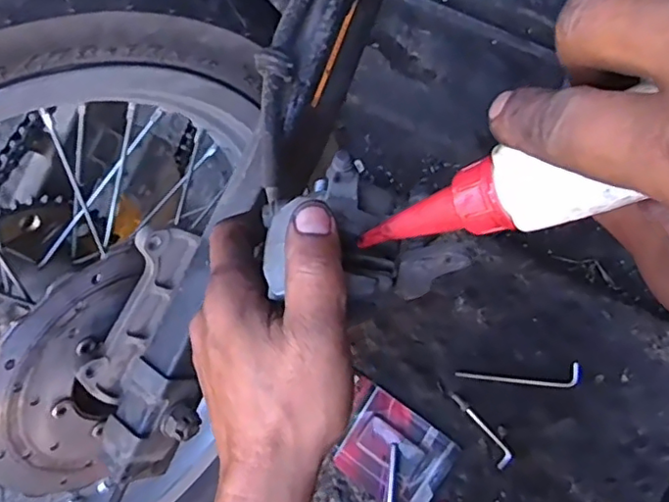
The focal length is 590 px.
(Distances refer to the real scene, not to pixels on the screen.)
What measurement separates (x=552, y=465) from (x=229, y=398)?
54.9cm

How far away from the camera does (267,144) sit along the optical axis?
38.7 cm

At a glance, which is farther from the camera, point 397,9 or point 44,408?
point 397,9

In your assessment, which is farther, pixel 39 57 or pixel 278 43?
pixel 278 43

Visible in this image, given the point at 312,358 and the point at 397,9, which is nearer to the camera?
the point at 312,358

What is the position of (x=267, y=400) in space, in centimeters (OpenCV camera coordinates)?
(-2.8, 6.4, 25.2)

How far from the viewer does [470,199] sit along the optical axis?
222 millimetres

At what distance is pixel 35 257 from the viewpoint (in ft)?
1.59

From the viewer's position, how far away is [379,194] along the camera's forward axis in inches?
11.86

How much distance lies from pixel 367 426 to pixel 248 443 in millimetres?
475

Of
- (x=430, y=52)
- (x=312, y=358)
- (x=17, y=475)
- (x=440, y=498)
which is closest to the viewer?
(x=312, y=358)

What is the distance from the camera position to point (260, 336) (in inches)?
10.04

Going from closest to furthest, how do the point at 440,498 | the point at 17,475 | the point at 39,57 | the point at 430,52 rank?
the point at 39,57, the point at 17,475, the point at 440,498, the point at 430,52

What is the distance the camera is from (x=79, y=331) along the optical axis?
1.336 feet

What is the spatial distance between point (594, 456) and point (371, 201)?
21.50 inches

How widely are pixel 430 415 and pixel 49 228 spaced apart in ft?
1.52

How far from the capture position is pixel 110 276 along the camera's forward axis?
1.336ft

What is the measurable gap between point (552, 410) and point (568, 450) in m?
0.05

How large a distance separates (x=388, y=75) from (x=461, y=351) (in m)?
0.39

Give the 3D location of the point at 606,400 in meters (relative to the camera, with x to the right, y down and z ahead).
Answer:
(0.326, 0.179, 0.695)

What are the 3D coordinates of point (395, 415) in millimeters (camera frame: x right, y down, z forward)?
(74, 198, 708)

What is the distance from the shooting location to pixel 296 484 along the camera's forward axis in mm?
251

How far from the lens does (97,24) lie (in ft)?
1.05
